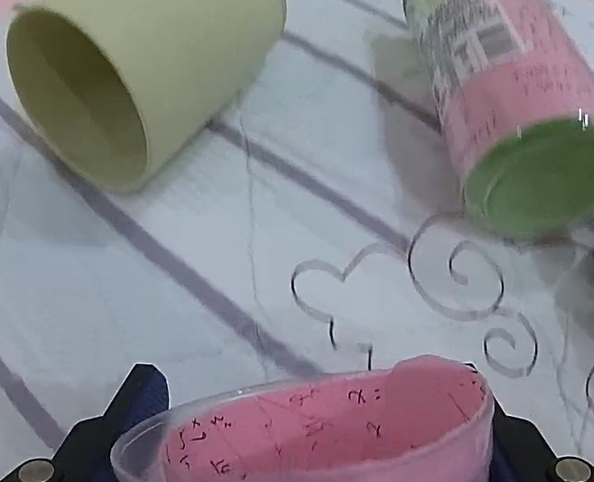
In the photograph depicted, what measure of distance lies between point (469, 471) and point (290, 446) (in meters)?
0.04

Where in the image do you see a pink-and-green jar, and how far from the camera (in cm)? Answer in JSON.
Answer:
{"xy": [514, 93], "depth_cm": 14.3}

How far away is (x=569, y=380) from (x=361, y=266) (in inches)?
3.30

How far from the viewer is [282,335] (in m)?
0.15

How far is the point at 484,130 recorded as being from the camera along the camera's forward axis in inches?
5.84

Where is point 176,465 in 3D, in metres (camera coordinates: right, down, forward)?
(-0.021, 0.039, 0.079)

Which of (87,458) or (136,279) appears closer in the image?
(87,458)

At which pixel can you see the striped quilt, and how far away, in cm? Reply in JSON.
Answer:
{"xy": [30, 294], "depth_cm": 15.4}

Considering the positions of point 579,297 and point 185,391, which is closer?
point 185,391

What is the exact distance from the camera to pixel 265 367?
14.7 centimetres

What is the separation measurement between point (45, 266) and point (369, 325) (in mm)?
113

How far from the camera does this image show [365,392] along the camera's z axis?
3.67 inches

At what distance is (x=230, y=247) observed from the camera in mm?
171

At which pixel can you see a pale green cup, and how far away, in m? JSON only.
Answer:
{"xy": [143, 60], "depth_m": 0.139}

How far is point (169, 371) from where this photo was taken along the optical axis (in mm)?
143

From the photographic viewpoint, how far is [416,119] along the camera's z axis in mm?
212

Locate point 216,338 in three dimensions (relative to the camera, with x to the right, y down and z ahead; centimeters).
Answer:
(-2.5, 3.0, 15.1)

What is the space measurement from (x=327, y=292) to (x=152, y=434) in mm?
88

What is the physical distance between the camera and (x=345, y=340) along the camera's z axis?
0.15 m
